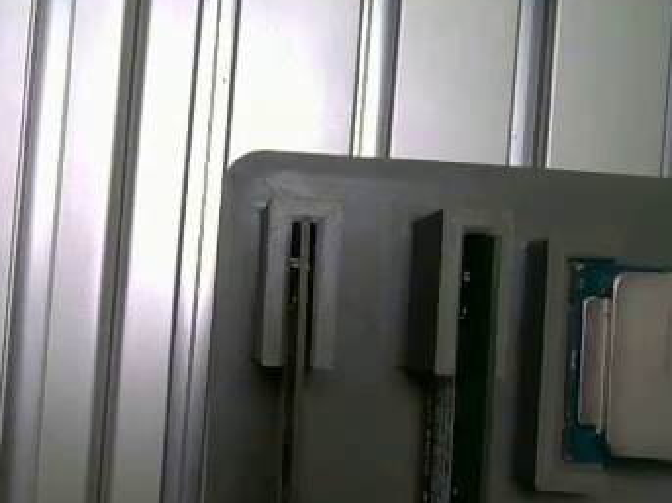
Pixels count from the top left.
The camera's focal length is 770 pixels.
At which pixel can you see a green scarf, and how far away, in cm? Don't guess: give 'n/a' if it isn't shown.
n/a
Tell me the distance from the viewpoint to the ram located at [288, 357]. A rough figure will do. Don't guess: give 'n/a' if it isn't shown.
Close to 16 cm.
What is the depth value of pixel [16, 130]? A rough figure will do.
Somewhere near 18 cm.
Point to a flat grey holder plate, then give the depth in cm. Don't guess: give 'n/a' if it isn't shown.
[379, 457], 18 cm
